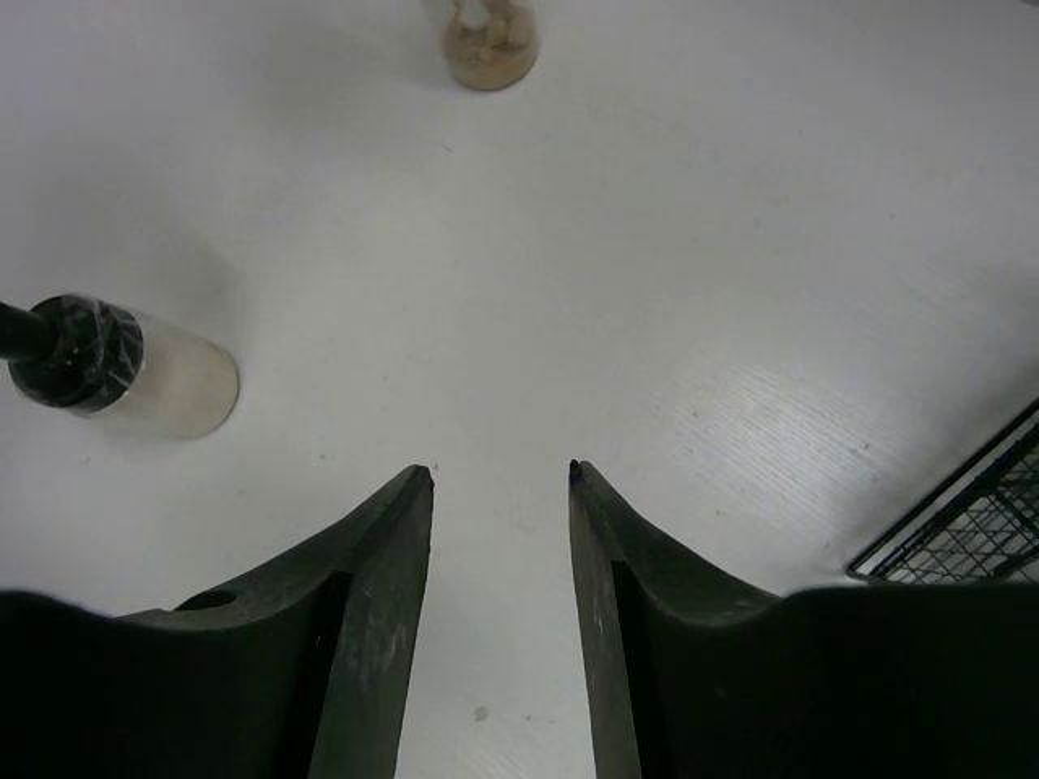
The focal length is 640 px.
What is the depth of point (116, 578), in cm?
39.8
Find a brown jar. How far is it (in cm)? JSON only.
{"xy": [491, 41], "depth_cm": 38.1}
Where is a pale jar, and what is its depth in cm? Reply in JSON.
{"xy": [122, 370], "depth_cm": 31.5}
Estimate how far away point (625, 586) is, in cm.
7.8
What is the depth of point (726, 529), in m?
0.354
